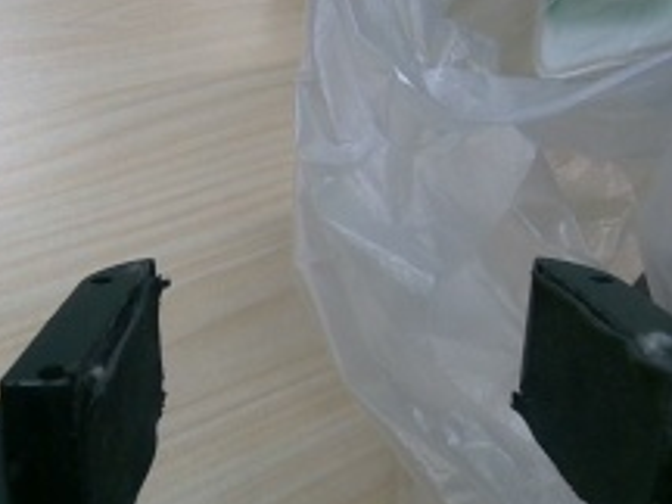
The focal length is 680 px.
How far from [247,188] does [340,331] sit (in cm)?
7.5

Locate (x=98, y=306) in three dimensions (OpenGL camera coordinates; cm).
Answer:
(-3.0, -0.7, -8.4)

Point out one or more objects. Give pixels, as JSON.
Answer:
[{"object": "plastic bag", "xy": [437, 197]}]

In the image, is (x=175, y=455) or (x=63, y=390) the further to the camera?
(x=175, y=455)

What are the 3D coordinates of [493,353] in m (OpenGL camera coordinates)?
(0.043, -0.028, -0.188)

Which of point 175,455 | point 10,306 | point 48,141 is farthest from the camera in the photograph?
point 48,141

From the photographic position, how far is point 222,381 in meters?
0.190

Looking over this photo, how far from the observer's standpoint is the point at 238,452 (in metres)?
0.176

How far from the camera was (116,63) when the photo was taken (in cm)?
28.4

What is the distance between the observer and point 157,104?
0.888ft

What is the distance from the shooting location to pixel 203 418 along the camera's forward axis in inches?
7.12

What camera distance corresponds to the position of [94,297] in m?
0.087

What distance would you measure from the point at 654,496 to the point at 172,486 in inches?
4.86

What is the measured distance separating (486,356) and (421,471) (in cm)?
3.6

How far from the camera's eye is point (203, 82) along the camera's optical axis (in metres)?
0.286

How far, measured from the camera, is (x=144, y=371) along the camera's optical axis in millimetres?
90

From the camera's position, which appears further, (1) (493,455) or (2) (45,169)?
(2) (45,169)

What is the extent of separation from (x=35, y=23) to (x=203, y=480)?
8.97 inches
